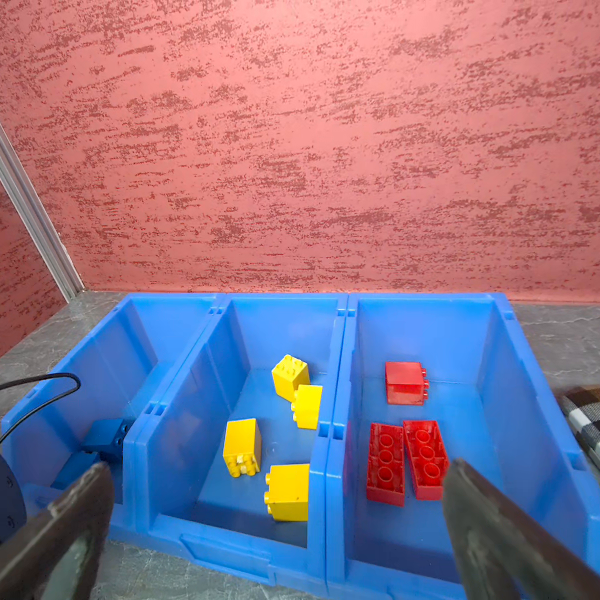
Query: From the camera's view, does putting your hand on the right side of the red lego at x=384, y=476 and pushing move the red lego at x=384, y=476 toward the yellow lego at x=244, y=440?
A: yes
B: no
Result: A
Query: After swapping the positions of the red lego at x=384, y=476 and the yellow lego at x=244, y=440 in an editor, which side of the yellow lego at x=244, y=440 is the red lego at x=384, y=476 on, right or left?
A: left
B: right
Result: A
